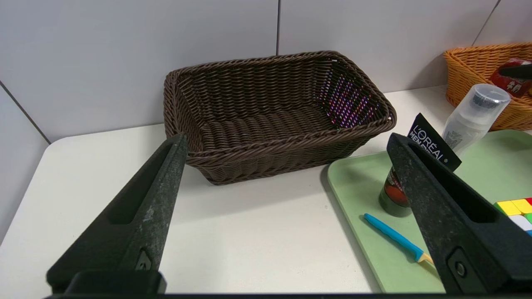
Find the true width of the brown basket at (x=276, y=114). I need it in cm. Just the number.

18.6

please estimate depth for the brown basket at (x=276, y=114)
I need it in cm. Just the number.

48.6

What's the distance from my viewpoint to the green tray at (x=493, y=169)? I need it in cm. Just the number.

40.8

If you measured the brown basket at (x=276, y=114) with a tape, what would you get along its longest side? I need it in cm. Just the number.

29.7

